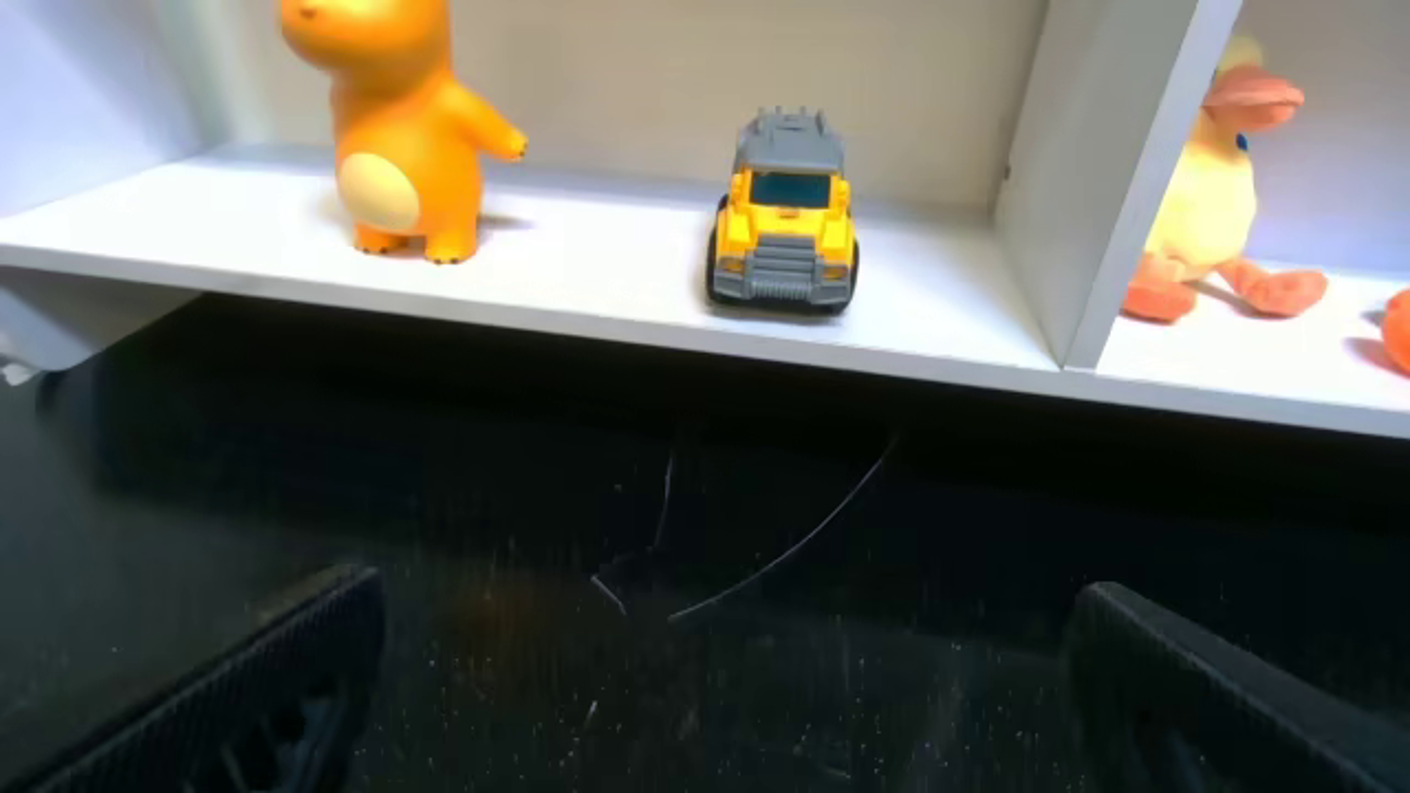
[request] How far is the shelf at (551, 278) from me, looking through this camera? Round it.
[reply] Close to 34 cm.
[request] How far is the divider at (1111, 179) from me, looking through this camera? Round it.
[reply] Close to 26 cm.
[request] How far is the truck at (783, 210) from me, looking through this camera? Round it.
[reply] Close to 29 cm.
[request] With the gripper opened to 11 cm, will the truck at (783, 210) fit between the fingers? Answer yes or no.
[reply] Yes.
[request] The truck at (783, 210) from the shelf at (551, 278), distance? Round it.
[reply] The distance is about 12 cm.
